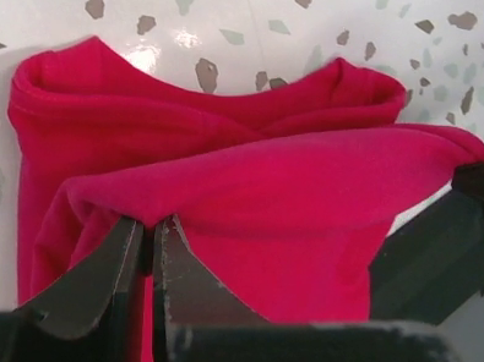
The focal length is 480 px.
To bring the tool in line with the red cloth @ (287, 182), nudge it right.
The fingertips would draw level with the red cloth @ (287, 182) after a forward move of 3 centimeters.
